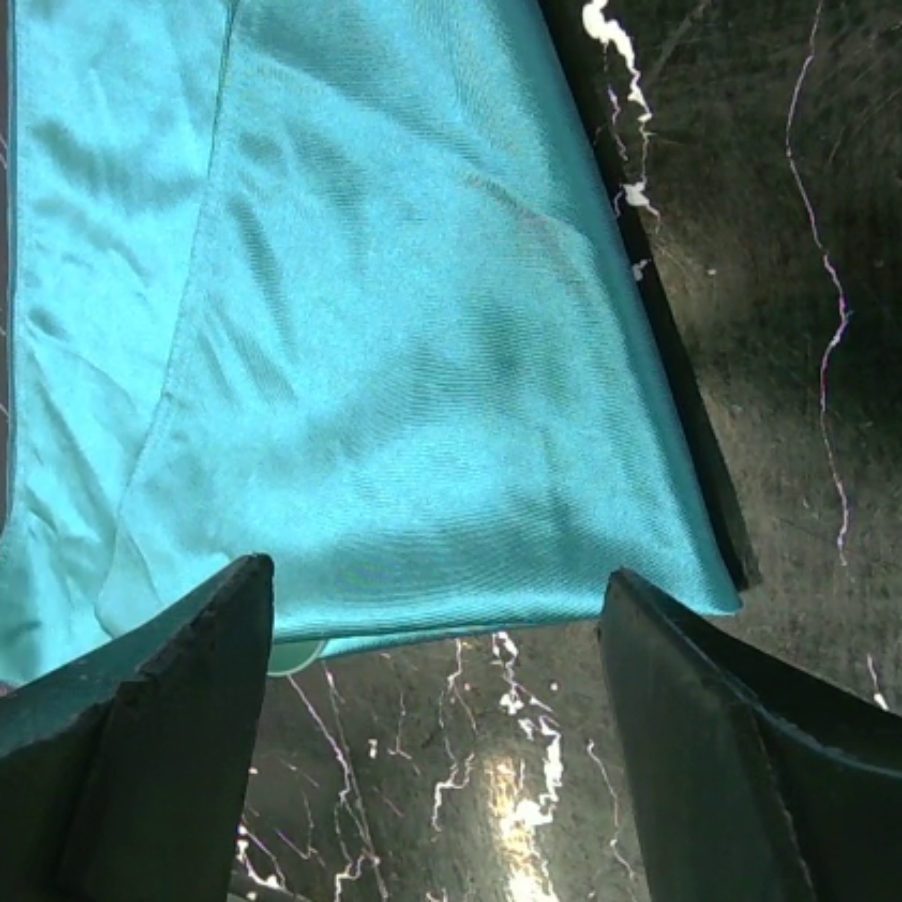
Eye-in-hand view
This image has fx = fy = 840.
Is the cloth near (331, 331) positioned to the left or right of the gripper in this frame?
left
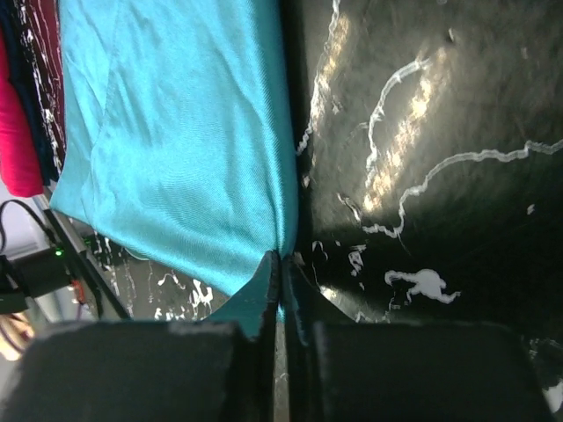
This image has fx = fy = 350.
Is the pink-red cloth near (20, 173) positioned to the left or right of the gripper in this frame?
left
